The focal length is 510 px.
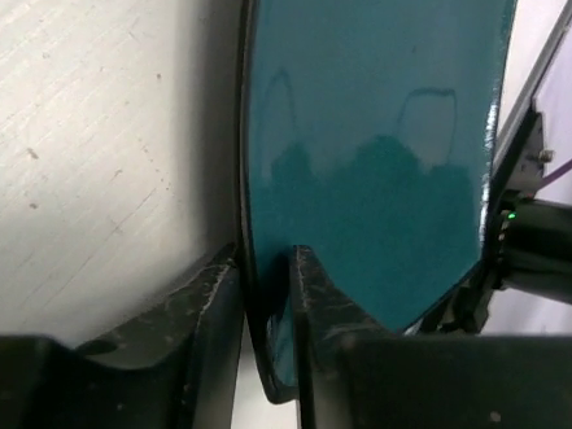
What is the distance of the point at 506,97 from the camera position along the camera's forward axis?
1.081 feet

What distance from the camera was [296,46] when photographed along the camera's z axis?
0.462 feet

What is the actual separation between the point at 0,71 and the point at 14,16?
0.42 inches

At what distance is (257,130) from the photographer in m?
0.13

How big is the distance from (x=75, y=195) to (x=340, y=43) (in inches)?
3.65

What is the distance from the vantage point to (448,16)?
0.21 metres

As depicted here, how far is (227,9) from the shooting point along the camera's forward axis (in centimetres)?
13.2

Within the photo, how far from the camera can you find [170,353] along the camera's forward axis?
0.07 metres

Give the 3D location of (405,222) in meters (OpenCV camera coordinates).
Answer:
(0.050, 0.003, 0.215)

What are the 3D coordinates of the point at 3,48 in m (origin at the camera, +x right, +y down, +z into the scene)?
(-0.052, -0.031, 0.092)

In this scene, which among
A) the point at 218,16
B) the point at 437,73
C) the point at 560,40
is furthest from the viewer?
the point at 560,40

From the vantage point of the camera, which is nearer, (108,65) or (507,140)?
(108,65)

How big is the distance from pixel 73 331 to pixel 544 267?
0.931 ft

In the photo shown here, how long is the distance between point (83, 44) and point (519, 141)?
12.89 inches

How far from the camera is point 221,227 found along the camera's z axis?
0.15 metres

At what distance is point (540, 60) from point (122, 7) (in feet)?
1.20

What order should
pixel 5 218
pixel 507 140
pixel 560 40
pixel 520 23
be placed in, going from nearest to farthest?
pixel 5 218, pixel 520 23, pixel 507 140, pixel 560 40

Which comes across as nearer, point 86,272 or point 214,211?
point 86,272

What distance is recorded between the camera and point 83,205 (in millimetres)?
112

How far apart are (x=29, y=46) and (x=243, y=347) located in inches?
4.26

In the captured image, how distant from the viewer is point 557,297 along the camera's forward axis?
316 mm

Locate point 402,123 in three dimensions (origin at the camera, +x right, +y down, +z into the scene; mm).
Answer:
(46, -36, 199)

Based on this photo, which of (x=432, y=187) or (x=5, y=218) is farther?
(x=432, y=187)
